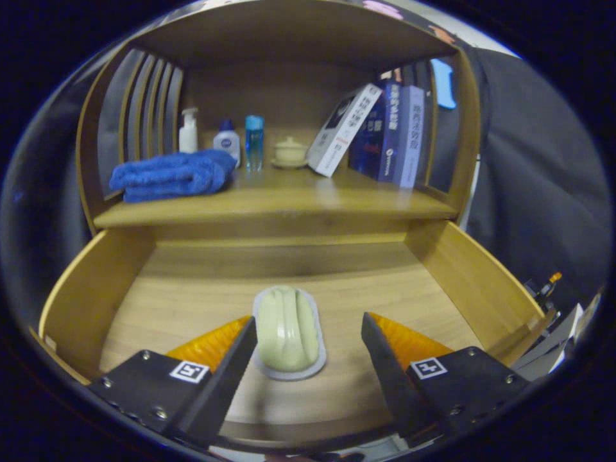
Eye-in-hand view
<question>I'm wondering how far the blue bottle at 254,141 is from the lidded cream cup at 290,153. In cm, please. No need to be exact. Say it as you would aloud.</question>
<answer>eight centimetres</answer>
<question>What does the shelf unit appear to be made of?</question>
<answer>Wood or a wood-like board.</answer>
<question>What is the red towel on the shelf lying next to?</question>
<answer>The towel is blue, and it's by some bottles.</answer>
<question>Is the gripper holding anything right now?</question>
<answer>No, its jaws are open and nothing is held between them.</answer>
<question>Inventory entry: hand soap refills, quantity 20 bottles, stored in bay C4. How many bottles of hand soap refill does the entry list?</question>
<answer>20 bottles</answer>
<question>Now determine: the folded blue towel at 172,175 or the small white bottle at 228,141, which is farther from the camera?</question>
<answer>the small white bottle</answer>
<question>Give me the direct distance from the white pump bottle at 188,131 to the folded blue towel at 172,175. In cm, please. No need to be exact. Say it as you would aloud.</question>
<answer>twenty-four centimetres</answer>
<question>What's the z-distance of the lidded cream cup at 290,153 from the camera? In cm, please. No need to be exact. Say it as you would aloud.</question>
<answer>forty-one centimetres</answer>
